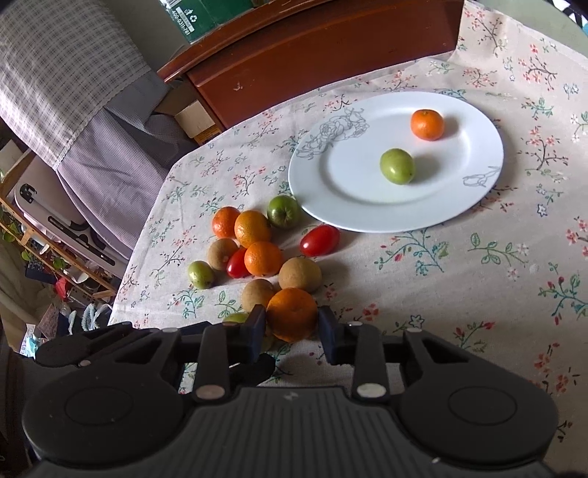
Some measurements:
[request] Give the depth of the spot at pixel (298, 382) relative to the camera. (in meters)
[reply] about 0.159 meters
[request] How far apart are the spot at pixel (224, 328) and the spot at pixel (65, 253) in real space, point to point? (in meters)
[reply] about 0.901 meters
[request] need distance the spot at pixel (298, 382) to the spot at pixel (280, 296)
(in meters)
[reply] about 0.062 meters
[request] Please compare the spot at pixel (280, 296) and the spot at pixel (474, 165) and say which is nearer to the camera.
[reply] the spot at pixel (280, 296)
